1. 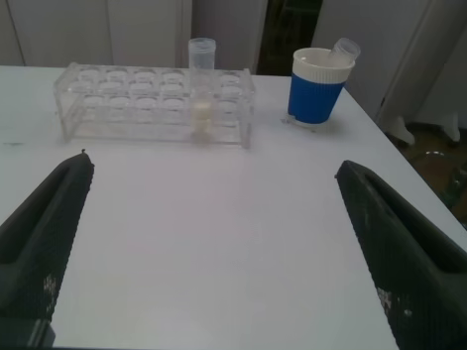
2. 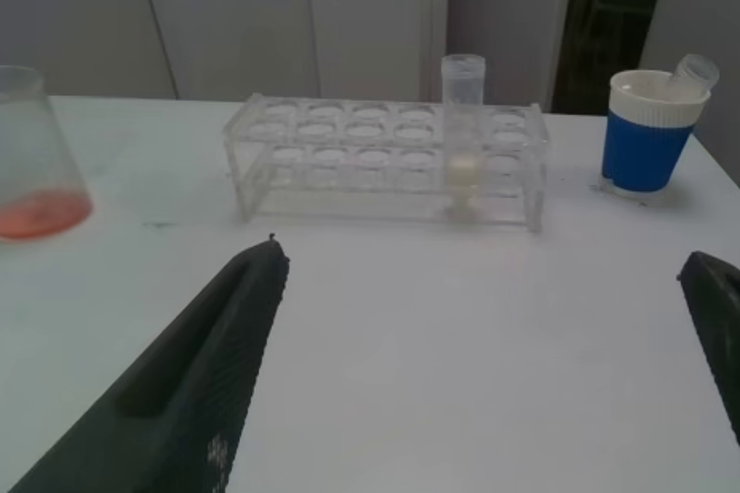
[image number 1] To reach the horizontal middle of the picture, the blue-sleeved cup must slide left.
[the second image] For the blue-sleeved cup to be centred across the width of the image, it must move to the left.
